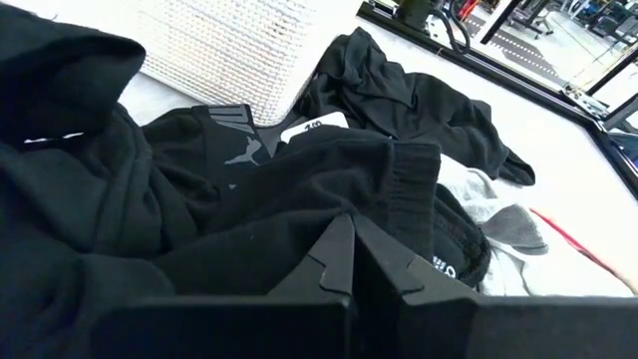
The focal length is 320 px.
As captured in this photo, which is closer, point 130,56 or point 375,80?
point 130,56

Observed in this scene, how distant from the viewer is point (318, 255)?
0.074 meters

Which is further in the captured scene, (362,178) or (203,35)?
(203,35)

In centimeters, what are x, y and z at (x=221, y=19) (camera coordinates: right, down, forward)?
(-5.8, -9.7, 19.5)

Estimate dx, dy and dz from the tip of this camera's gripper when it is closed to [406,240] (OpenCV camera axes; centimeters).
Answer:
(2.3, 0.4, 1.1)

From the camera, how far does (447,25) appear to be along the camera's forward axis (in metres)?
0.526

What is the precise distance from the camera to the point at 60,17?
228 millimetres

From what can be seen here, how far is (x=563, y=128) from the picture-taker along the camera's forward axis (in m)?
0.520

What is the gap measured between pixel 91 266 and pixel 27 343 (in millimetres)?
19

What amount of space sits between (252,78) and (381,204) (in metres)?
0.140

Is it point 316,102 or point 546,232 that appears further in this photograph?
point 316,102

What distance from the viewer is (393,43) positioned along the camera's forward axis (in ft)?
1.604

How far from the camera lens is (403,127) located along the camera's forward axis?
291mm

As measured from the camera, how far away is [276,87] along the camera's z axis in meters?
0.223

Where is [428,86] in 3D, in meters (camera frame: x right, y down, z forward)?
(0.110, -0.093, 0.320)

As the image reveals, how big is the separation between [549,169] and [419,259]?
1.396 ft

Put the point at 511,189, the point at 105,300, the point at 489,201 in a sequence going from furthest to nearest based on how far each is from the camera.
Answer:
1. the point at 511,189
2. the point at 489,201
3. the point at 105,300

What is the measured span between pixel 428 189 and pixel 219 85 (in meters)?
0.166

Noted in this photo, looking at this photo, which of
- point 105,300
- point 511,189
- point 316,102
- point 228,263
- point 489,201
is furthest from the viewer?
point 511,189

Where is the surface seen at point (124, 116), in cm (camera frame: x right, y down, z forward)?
(-8.3, -2.7, 13.8)

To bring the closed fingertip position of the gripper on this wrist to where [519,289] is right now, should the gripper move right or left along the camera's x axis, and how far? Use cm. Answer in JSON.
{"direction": "right", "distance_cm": 9.3}

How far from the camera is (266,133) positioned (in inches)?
9.78

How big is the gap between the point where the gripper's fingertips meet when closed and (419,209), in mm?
34

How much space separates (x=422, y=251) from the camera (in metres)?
0.121

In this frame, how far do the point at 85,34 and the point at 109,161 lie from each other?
0.046m

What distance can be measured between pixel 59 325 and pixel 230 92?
18.1 centimetres

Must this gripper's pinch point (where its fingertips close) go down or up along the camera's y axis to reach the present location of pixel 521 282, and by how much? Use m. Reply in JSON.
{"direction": "down", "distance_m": 0.035}
